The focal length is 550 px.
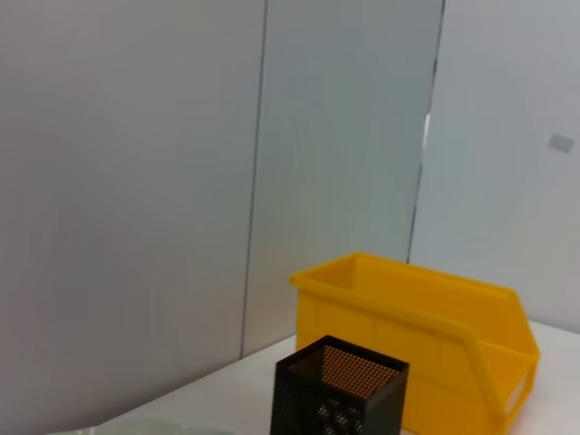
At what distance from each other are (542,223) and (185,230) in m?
0.562

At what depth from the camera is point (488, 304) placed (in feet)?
1.902

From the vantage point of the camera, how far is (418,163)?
91.4cm

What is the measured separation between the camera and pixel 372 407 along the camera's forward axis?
36.6 centimetres

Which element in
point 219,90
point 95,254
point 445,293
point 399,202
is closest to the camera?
point 95,254

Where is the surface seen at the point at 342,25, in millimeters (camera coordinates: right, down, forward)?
(70, -233, 664)

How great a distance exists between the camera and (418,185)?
93.0 cm

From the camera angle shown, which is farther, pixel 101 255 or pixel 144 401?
pixel 144 401

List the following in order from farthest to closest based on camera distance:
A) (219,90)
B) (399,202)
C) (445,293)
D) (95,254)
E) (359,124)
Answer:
(399,202) > (359,124) > (445,293) > (219,90) > (95,254)

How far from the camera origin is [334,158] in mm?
709

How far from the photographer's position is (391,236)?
88.9 centimetres

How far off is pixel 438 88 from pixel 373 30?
8.31 inches

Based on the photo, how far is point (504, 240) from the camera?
863mm

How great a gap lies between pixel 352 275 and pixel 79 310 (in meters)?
0.321

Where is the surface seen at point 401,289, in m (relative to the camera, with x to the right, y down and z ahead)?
(0.134, 0.080, 0.634)

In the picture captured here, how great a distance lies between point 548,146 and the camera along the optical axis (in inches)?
31.79

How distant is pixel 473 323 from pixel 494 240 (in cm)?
31.7

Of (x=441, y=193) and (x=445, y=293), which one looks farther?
(x=441, y=193)

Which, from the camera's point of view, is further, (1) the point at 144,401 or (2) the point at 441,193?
(2) the point at 441,193

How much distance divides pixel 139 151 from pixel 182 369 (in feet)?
0.772

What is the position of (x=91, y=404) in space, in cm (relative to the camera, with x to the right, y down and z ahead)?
(-17.0, 16.3, 49.3)

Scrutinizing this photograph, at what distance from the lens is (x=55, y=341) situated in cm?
45.1

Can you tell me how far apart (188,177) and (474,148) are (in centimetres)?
52.4
